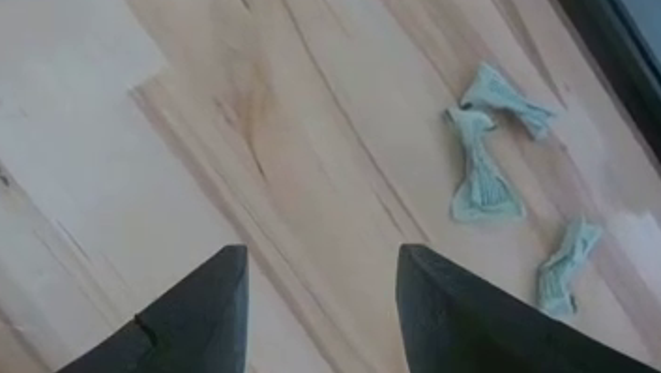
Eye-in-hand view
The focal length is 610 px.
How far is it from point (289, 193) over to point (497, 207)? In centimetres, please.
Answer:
10.6 cm
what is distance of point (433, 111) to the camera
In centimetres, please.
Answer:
28.8 cm
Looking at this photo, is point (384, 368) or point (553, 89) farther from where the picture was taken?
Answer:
point (553, 89)
